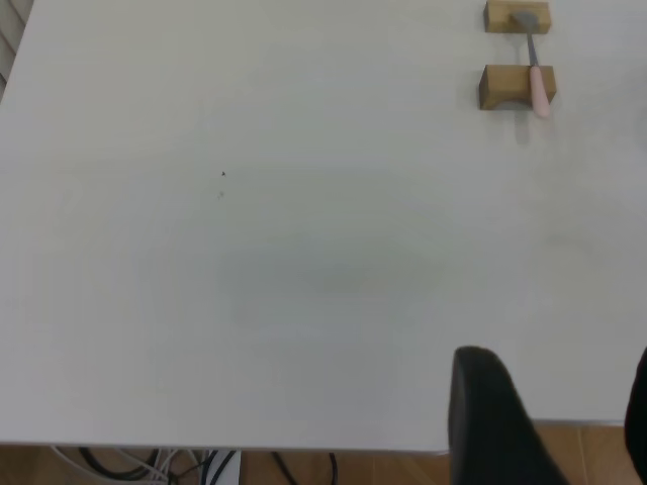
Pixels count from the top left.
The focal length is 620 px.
<question>Give the depth of the wooden floor at [384, 467] relative to the camera. Give it in cm. Tell me briefly. Don't guess: give 'skip' if it isn't shown.</question>
<answer>I'd say 129.6 cm.</answer>
<question>At which pixel can you see a spoon, and how far away, in cm? Don't guess: give 'skip' if it isn't shown.</question>
<answer>[535, 63], 60.9 cm</answer>
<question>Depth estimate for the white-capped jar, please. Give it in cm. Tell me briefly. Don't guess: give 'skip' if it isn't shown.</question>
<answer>skip</answer>
<question>Give the depth of the spot at [80, 206] relative to the camera. Give it in cm. Tell me briefly.</question>
<answer>Close to 55.1 cm.</answer>
